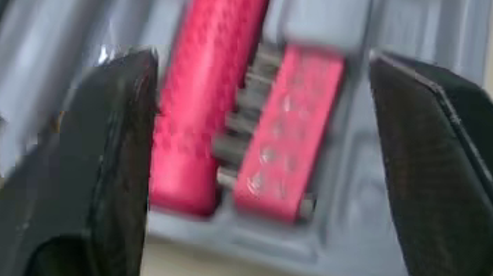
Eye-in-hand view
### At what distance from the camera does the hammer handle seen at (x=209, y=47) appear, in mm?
161 mm.

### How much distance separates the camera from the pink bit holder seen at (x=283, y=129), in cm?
14.7 cm.

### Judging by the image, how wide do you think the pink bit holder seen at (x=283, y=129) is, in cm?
1.7 cm.

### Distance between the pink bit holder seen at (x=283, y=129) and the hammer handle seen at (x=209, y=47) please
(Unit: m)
0.034 m.

